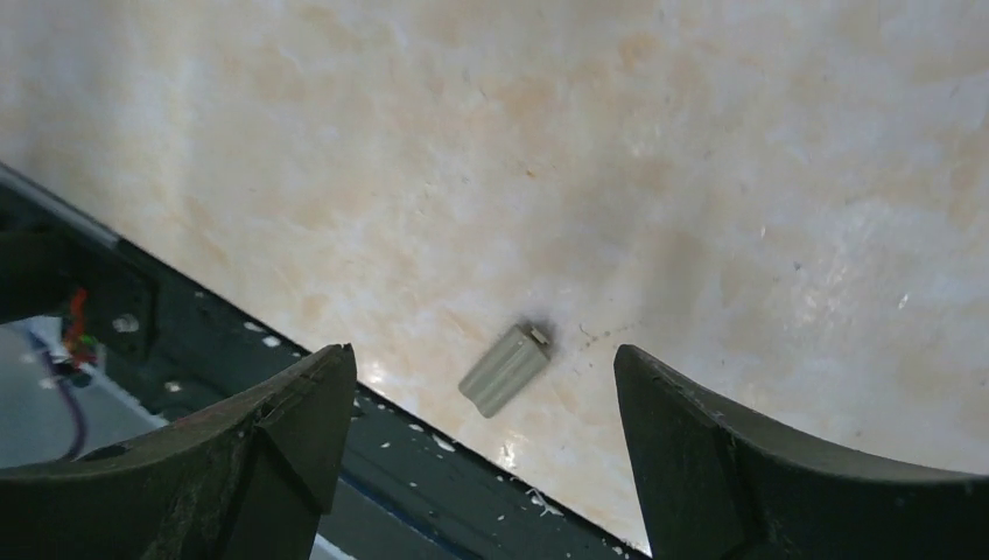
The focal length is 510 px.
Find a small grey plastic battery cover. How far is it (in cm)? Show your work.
Pixel: (517, 358)
Endpoints: (488, 350), (523, 385)
Apparent size = √((523 - 488)² + (385 - 350)²) = 49 px
True size ≈ 2.4 cm
Depth = focal length · true size / apparent size = 510 · 2.4 / 49 = 25.0 cm
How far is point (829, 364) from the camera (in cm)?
19.6
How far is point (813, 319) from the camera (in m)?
0.195
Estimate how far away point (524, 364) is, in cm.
24.5
